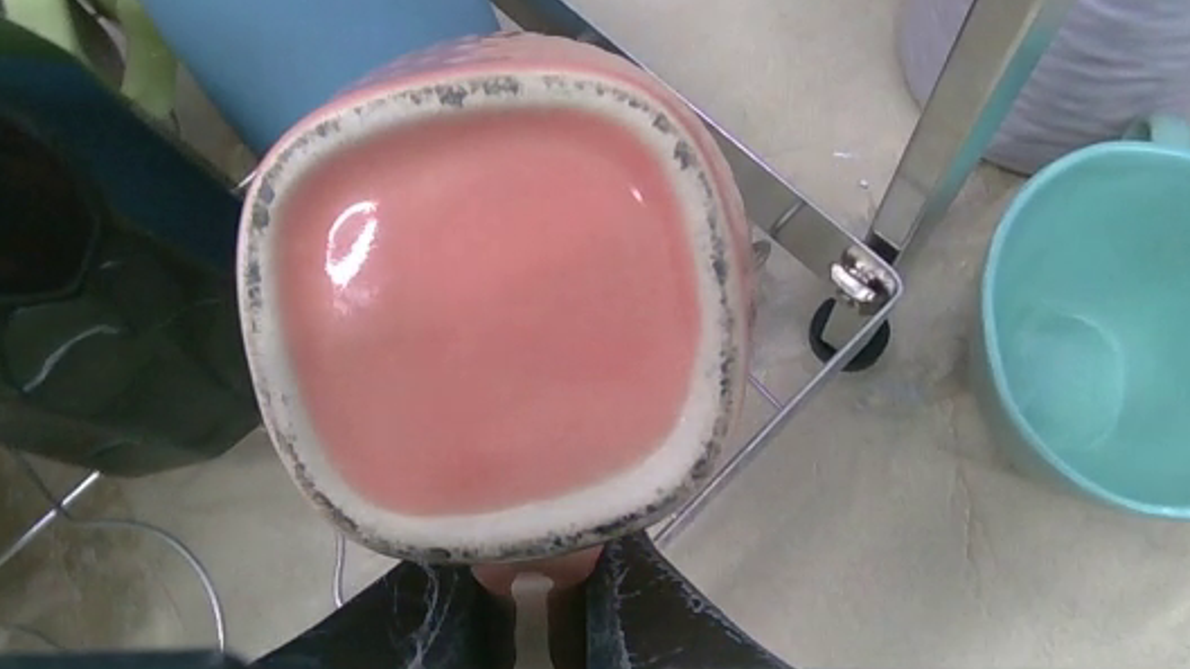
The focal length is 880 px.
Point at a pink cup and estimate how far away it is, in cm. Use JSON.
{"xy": [499, 239], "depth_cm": 7.7}
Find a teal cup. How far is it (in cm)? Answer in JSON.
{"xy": [1139, 348], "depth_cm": 25.6}
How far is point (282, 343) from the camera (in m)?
0.080
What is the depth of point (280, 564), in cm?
26.5
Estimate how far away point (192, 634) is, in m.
0.260
